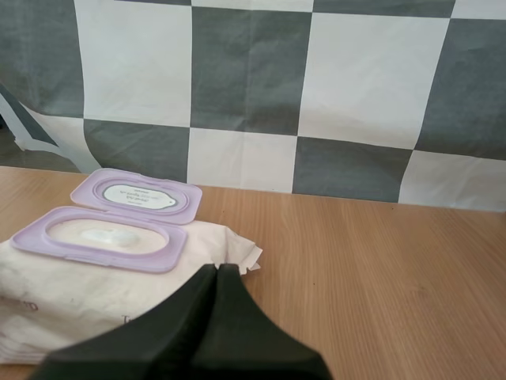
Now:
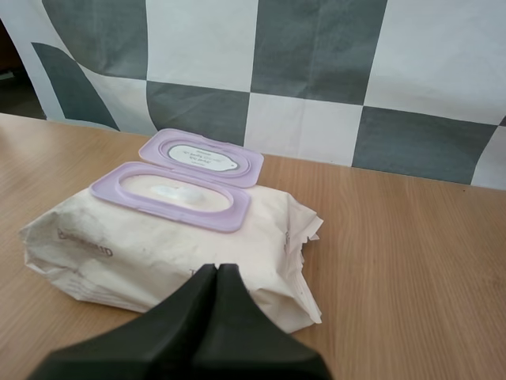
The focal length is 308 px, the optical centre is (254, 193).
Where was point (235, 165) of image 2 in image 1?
[173, 201]
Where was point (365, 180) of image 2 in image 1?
[305, 205]
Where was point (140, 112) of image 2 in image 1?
[80, 149]
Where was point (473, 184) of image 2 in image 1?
[400, 202]
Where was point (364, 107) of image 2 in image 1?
[298, 137]
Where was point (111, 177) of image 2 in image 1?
[36, 226]
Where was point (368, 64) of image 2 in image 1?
[297, 99]
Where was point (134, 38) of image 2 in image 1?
[68, 77]
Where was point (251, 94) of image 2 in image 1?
[191, 129]
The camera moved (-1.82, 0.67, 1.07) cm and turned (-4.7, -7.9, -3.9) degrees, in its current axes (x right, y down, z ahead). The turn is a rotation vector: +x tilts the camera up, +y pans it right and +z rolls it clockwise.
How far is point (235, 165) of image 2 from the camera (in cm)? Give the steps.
Same point in image 1: (173, 201)
Lens distortion: small
Without the rotation = (173, 201) rotated by (4.7, 7.9, 3.9) degrees = (217, 172)
Shift in x = 217 − 235 = -18 px
Pixels from centre = 217 − 254 = -37 px
Depth = (focal length × move right − pixels from centre × move ahead) / shift = (308 × (-1.82) − (-37) × 1.07) / (-18) = (-560.56 − (-39.59)) / (-18) = -520.97 / (-18) = 28.9 cm
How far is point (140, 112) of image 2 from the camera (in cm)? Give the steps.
Same point in image 1: (80, 149)
Lens distortion: small
Without the rotation = (80, 149) rotated by (4.7, 7.9, 3.9) degrees = (134, 117)
Shift in x = 134 − 140 = -6 px, too small to triangulate
Estimated depth ≈ 47.8 cm
